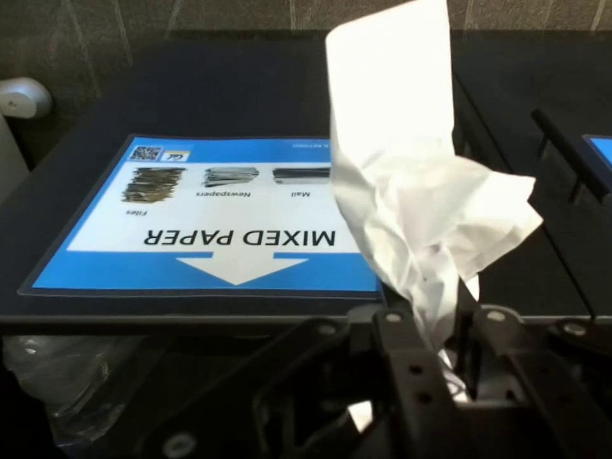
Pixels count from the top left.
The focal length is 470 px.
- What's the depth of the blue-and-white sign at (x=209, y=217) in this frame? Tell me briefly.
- Approximately 392 millimetres.
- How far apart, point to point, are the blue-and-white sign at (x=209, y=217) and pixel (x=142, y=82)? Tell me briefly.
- Looks like 337 millimetres.
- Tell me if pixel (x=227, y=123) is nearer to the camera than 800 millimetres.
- Yep.
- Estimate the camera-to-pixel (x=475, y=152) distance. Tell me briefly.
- About 472 millimetres.
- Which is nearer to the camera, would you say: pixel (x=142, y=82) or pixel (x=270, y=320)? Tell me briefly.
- Pixel (x=270, y=320) is nearer.
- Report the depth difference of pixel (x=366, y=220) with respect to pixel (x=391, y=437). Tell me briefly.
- That's about 65 millimetres.
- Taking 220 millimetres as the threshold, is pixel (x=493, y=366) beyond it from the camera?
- Nope.
